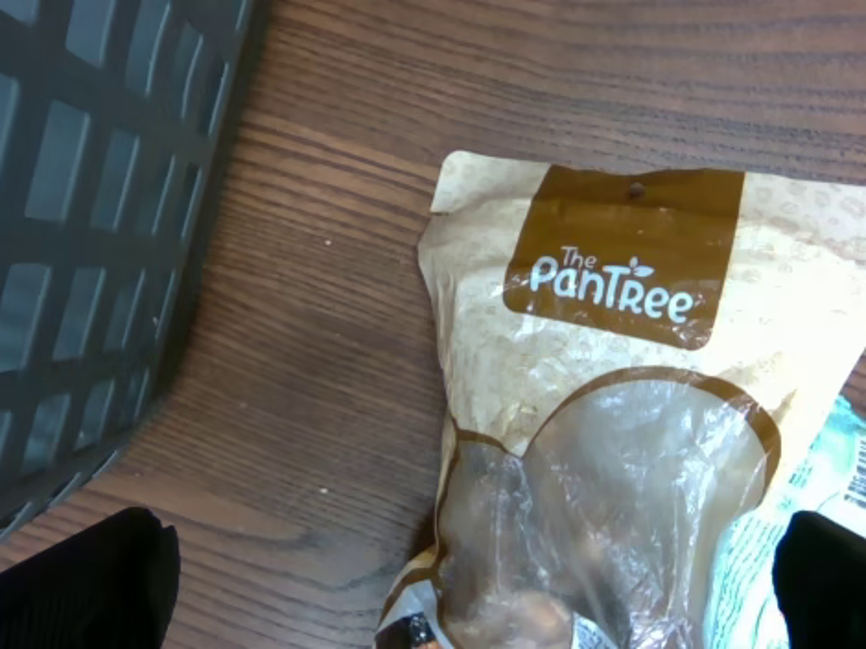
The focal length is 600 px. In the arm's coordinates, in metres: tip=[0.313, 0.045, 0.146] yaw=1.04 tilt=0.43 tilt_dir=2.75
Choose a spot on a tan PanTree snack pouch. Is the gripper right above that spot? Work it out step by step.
Tan PanTree snack pouch: at (660, 297)
Going straight down, the gripper lands at: (473, 422)
Gap right in the picture: about 0.061 m
Gap up in the picture: about 0.043 m
Picture right, in the arm's axes = (cos(yaw), sin(yaw)) = (cos(1.04), sin(1.04)) = (0.506, 0.862)
Picture up, in the arm's axes = (-sin(yaw), cos(yaw)) = (-0.862, 0.506)
Move = gap right * picture right + gap up * picture up = 0.061 * (0.506, 0.862) + 0.043 * (-0.862, 0.506) = (-0.006, 0.074) m
New position = tip + move = (0.313, 0.045) + (-0.006, 0.074) = (0.307, 0.119) m
Distance to move = sqrt((-0.006)^2 + 0.074^2) = 0.074 m
Lined up (within 0.02 m)? 0.074 >= 0.02, so no
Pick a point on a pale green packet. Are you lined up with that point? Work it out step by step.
Pale green packet: at (855, 480)
Going straight down, the gripper lands at: (473, 422)
Gap right in the picture: about 0.138 m
Gap up in the picture: about -0.022 m
Picture right, in the arm's axes = (cos(yaw), sin(yaw)) = (cos(1.04), sin(1.04)) = (0.506, 0.862)
Picture up, in the arm's axes = (-sin(yaw), cos(yaw)) = (-0.862, 0.506)
Move = gap right * picture right + gap up * picture up = 0.138 * (0.506, 0.862) + (-0.022) * (-0.862, 0.506) = (0.089, 0.108) m
New position = tip + move = (0.313, 0.045) + (0.089, 0.108) = (0.402, 0.153) m
Distance to move = sqrt(0.089^2 + 0.108^2) = 0.140 m
Lined up (within 0.02 m)? 0.140 >= 0.02, so no
